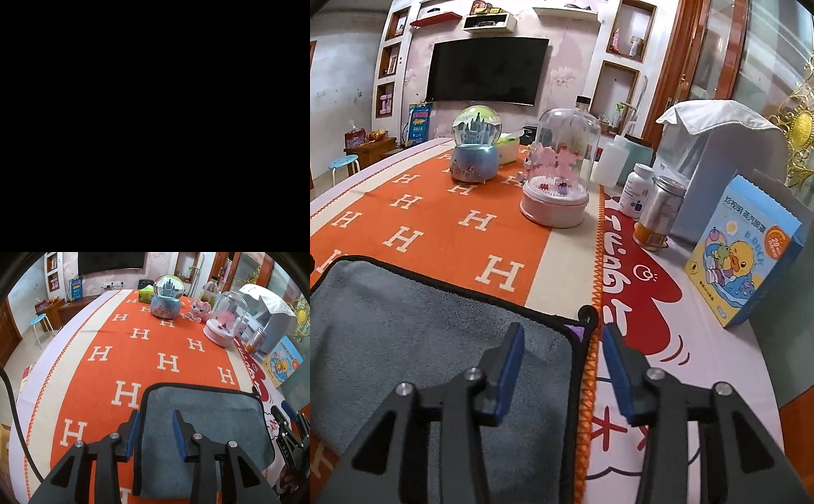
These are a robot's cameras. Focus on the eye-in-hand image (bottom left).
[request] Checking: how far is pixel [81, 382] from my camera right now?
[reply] I'd estimate 0.195m.
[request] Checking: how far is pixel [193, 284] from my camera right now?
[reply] I'd estimate 1.201m.
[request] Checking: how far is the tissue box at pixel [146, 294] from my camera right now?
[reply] I'd estimate 0.385m.
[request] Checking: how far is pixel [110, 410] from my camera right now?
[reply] I'd estimate 0.177m.
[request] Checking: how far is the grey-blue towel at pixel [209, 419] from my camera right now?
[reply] I'd estimate 0.178m.
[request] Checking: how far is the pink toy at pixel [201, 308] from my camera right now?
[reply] I'd estimate 0.344m.
